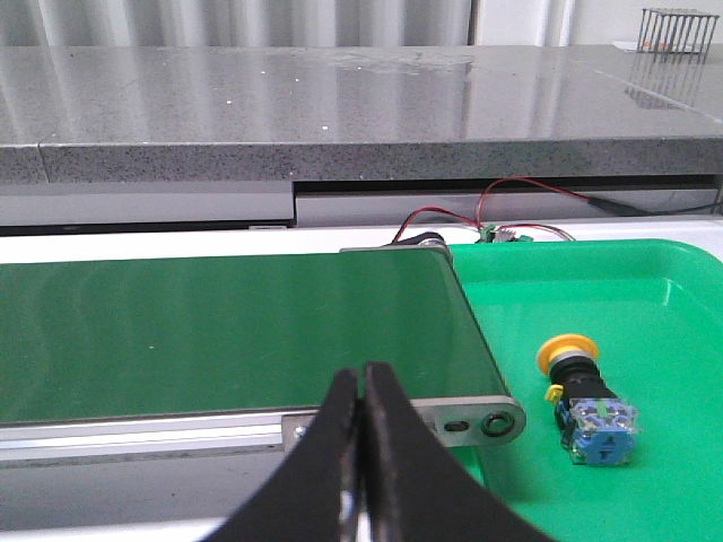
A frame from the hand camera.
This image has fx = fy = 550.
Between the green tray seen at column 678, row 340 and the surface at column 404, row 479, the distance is 15.2 in.
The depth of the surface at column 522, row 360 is 15.0 in.
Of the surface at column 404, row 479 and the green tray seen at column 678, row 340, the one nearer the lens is the surface at column 404, row 479.
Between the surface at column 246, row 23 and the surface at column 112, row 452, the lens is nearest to the surface at column 112, row 452.
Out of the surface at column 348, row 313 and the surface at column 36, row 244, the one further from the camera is the surface at column 36, row 244.
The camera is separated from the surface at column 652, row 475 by 11.5 in.
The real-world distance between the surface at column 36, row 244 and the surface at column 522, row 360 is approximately 18.1 in.
